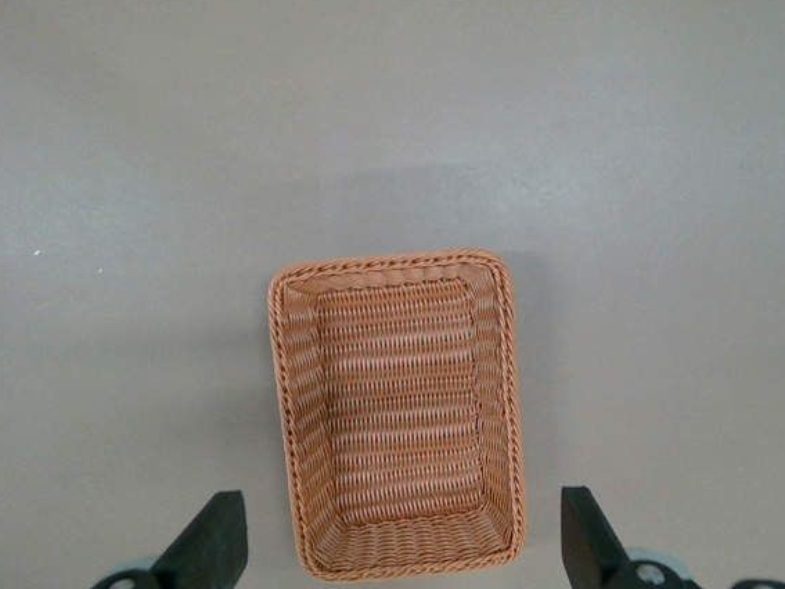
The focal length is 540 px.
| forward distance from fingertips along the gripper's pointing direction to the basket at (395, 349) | 17.0 in |
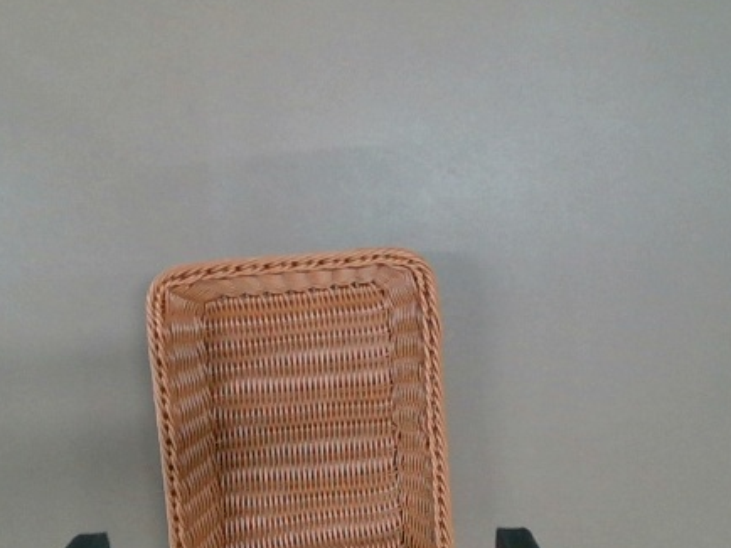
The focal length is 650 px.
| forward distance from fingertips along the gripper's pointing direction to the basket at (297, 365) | 17.3 in |
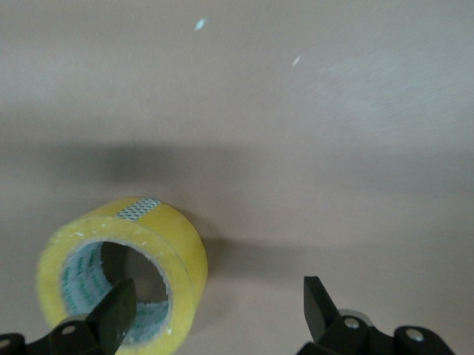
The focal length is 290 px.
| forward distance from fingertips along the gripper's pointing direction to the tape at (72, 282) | 1.0 in |
